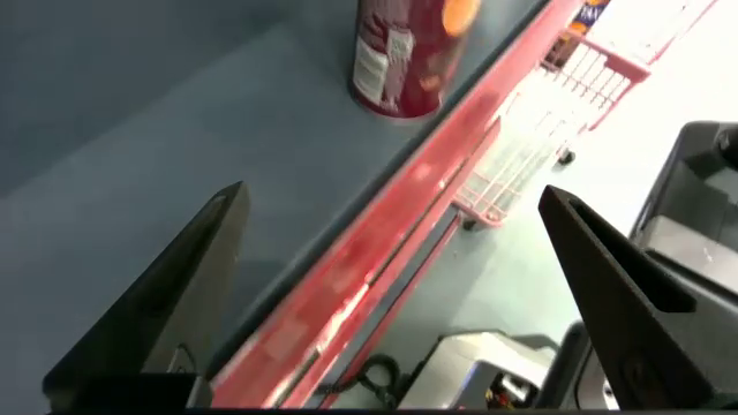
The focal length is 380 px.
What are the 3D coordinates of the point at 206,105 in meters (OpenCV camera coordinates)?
(-0.099, -0.068, 0.234)

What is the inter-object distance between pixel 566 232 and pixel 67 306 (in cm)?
20.6

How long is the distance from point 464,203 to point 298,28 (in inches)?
38.84

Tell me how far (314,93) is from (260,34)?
2.76 inches

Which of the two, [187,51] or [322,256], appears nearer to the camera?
[322,256]

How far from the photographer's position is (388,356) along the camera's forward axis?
1045 millimetres

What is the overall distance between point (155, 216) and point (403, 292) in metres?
0.933

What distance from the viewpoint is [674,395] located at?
2.87 inches

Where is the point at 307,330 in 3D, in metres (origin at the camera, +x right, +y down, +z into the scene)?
(-0.029, 0.057, 0.187)

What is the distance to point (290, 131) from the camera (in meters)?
0.229

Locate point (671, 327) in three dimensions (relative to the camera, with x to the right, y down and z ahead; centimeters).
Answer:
(6.1, 2.3, 7.5)

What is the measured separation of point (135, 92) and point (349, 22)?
0.157 m

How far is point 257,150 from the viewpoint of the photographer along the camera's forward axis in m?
0.221

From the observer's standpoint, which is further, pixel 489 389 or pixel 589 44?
pixel 489 389

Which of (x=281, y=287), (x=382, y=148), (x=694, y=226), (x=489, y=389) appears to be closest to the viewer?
(x=281, y=287)

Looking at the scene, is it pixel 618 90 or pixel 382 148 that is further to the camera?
pixel 618 90

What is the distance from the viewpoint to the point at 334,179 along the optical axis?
0.704ft

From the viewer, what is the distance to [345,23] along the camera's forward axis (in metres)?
0.284

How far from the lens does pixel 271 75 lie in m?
0.251

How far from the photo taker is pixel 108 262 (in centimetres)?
18.1

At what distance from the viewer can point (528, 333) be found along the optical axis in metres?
1.161

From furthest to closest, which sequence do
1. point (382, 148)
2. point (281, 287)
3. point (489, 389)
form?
point (489, 389), point (382, 148), point (281, 287)

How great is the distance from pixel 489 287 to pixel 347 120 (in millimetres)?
1076
